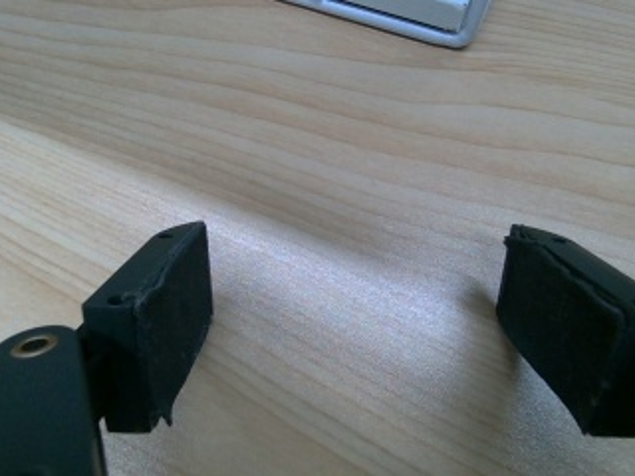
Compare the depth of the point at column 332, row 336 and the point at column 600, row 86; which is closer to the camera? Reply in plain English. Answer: The point at column 332, row 336 sits closer.
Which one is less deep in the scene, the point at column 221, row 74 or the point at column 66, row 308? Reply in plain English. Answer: Going with the point at column 66, row 308.
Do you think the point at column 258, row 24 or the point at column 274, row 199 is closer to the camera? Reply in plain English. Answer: Should be the point at column 274, row 199.
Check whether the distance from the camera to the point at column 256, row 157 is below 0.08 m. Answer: no
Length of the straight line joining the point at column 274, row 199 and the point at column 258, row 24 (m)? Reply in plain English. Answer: My estimate is 0.075 m.
